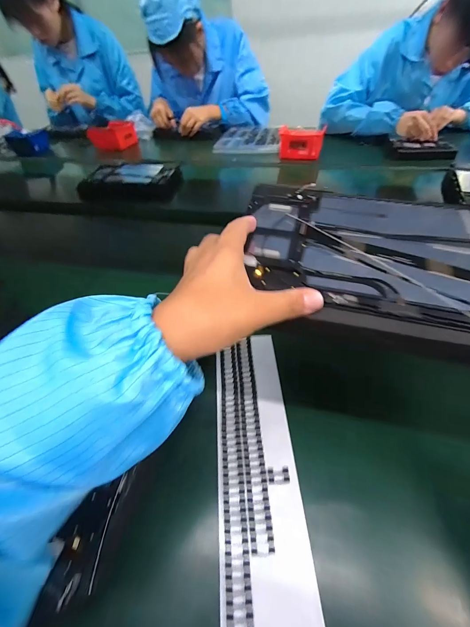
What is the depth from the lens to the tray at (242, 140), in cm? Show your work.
Edge pixels: (215, 143), (279, 142)
Real size across the view ≈ 22.1 cm
Apparent size = √((279 - 215)² + (143 - 142)²) = 64 px
Focal length ≈ 280 px
Distance from the camera = focal length · real size / apparent size = 280 · 22.1 / 64 = 96.7 cm
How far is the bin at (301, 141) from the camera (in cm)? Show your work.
Edge pixels: (278, 143), (323, 143)
Real size across the view ≈ 13.0 cm
Apparent size = 323 - 278 = 45 px
Distance from the camera = focal length · real size / apparent size = 280 · 13.0 / 45 = 80.9 cm
